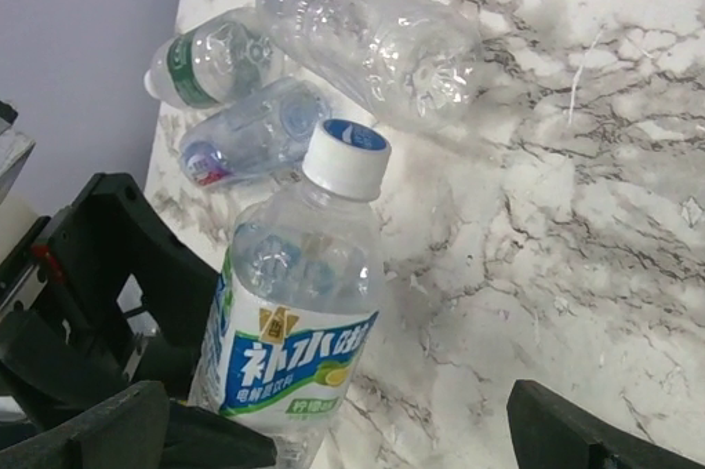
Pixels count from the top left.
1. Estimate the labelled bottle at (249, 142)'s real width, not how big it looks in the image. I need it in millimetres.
56 millimetres
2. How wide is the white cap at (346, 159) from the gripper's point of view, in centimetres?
2.9 centimetres
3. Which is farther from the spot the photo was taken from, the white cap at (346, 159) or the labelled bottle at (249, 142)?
the labelled bottle
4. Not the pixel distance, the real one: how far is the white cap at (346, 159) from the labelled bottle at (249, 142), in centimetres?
24.8 centimetres
